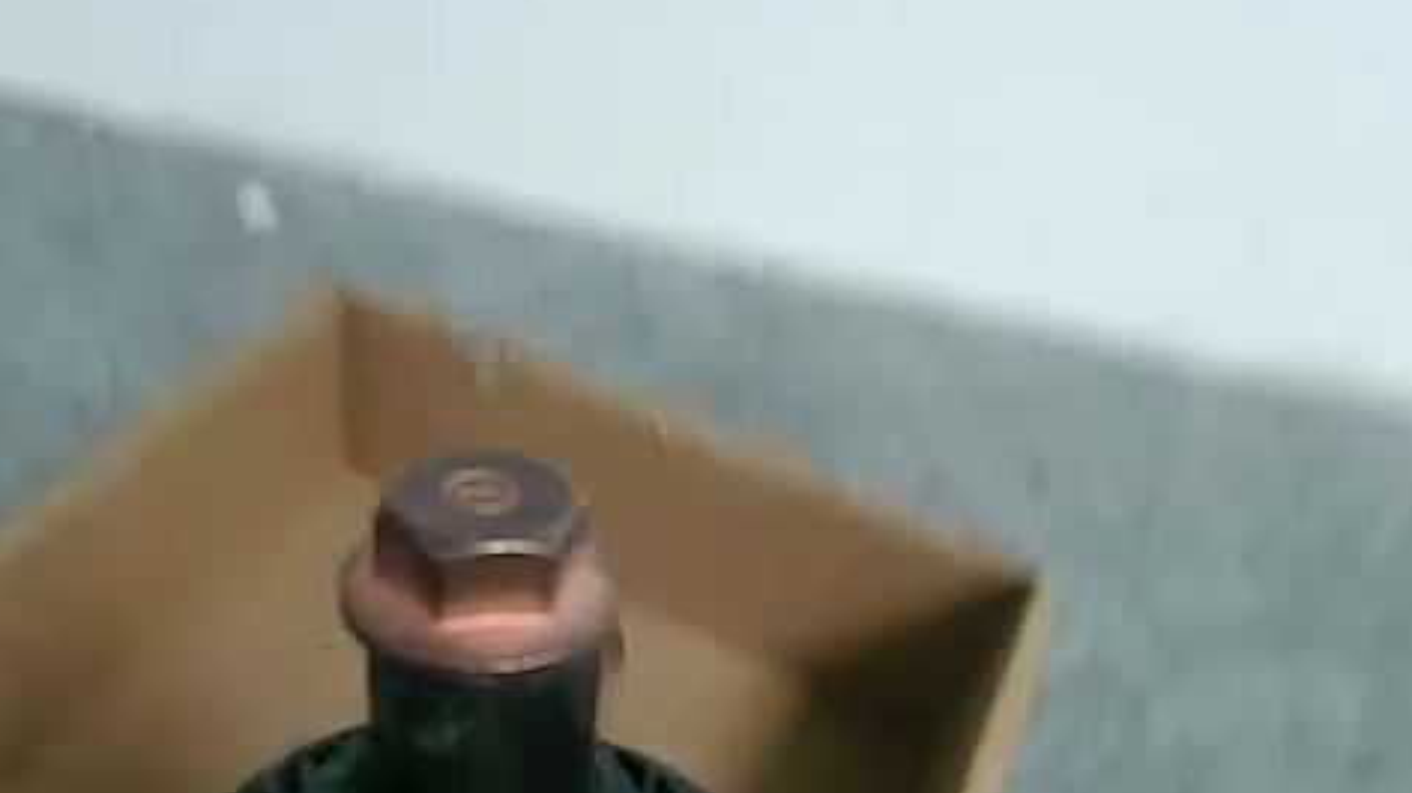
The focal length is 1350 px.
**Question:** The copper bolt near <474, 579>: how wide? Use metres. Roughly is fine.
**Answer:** approx. 0.02 metres

